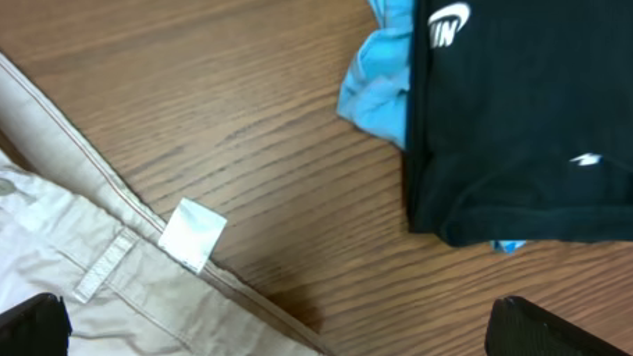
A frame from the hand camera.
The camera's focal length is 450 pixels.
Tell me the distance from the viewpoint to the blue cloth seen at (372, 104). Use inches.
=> 12.3 in
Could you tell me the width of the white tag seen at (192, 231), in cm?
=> 3.6 cm
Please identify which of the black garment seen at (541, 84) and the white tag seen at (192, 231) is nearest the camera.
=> The black garment
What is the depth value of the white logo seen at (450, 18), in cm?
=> 26.8 cm
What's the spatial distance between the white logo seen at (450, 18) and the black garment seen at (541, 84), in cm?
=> 6.8 cm
